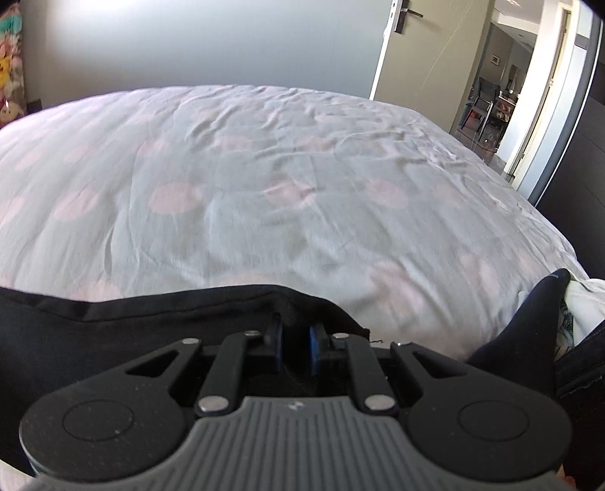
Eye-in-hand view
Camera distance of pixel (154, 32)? 41.7 inches
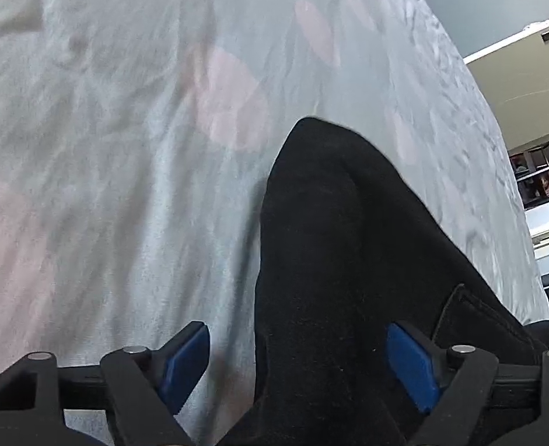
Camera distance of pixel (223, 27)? 10.2 inches
